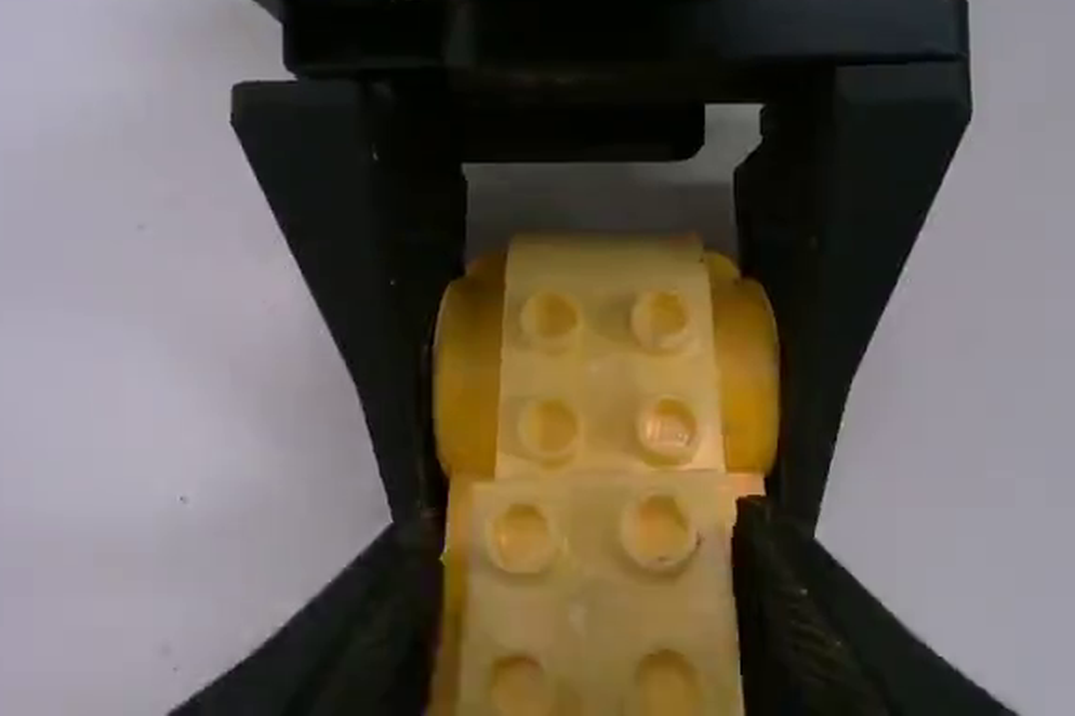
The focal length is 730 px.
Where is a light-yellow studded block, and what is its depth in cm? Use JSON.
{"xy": [599, 603], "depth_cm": 8.3}
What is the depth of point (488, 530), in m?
0.09
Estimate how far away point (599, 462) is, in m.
0.09
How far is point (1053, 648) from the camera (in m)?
0.12
